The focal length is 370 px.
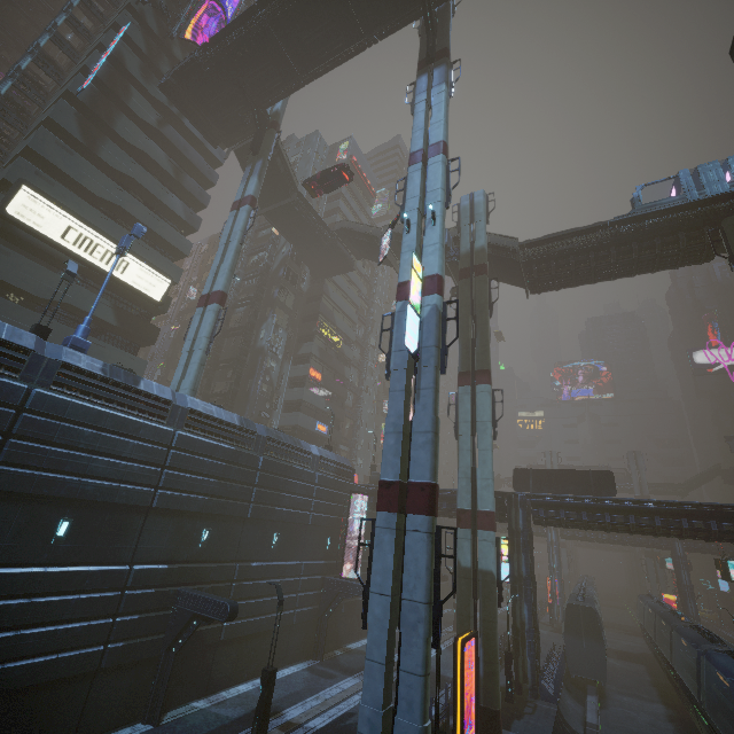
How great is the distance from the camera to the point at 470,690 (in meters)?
15.6

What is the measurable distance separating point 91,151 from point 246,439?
970 inches

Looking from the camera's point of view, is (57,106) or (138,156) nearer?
(57,106)

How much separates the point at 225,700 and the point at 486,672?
1310 centimetres

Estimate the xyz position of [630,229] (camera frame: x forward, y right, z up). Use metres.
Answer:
(25.70, 18.43, 9.60)

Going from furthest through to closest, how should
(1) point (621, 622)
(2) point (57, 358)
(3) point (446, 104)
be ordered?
(1) point (621, 622) → (3) point (446, 104) → (2) point (57, 358)

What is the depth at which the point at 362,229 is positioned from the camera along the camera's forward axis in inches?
1559

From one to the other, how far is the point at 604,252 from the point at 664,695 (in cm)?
3535

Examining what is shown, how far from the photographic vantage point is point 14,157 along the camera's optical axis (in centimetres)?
2473

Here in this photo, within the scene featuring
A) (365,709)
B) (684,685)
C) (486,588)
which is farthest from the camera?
(684,685)

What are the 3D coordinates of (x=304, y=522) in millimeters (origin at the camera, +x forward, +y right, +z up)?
(25781, -4391, -10917)

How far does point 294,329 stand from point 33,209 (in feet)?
88.1

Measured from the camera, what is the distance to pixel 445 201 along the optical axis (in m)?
18.7

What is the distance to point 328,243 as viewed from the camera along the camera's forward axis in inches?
1689

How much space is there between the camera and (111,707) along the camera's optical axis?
14.8m

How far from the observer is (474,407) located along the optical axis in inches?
951

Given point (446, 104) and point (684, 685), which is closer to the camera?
point (446, 104)

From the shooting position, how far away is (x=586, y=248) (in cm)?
2723

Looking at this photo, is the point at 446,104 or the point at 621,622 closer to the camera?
the point at 446,104

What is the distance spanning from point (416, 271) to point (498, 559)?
16.3 m

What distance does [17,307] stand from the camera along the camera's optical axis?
2244 centimetres

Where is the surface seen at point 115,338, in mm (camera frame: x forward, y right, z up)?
(28297, -19410, 2166)

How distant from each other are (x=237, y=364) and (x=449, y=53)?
102 ft
